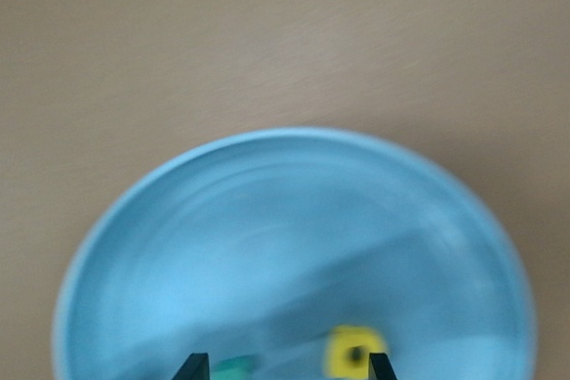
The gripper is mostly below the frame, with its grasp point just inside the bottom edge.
the blue plate located at x=290, y=212 offset from fingertips = 0.1 centimeters right, 6.8 centimeters up, 0.2 centimeters forward
fingertips to the blurred teal letter located at x=231, y=378 along approach axis = 0.8 centimeters
the blurred teal letter located at x=231, y=378 vertical displacement from end effector boresight, wrist camera = 0.8 centimeters down
the blurred teal letter located at x=231, y=378 horizontal offset from tool tip = 2.7 centimeters left
